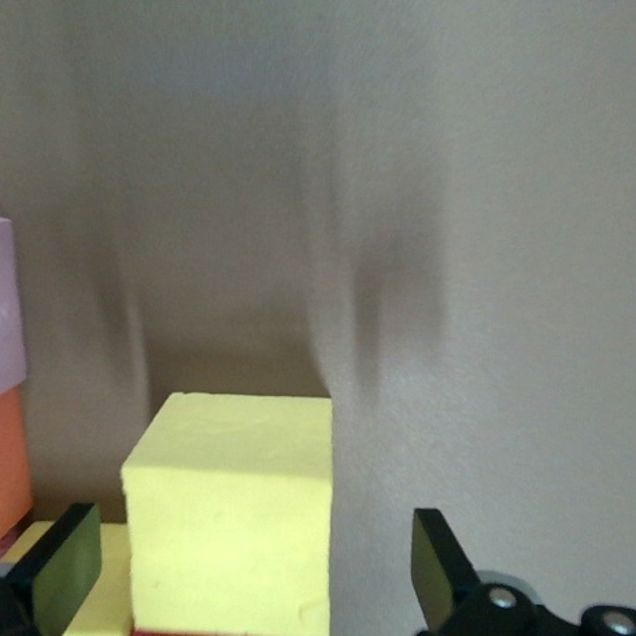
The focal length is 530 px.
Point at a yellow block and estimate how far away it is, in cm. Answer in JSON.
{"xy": [226, 479], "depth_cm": 14.7}
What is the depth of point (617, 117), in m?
0.175
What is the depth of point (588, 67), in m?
0.172
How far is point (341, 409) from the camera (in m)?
0.208
